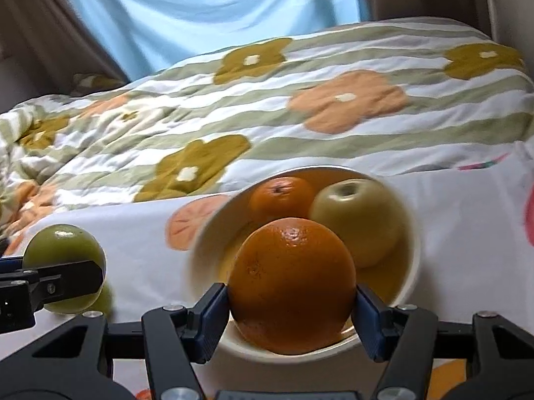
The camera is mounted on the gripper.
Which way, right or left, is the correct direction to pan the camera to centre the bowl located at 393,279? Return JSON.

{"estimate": "right"}

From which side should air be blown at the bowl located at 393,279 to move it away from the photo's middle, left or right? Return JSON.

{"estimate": "left"}

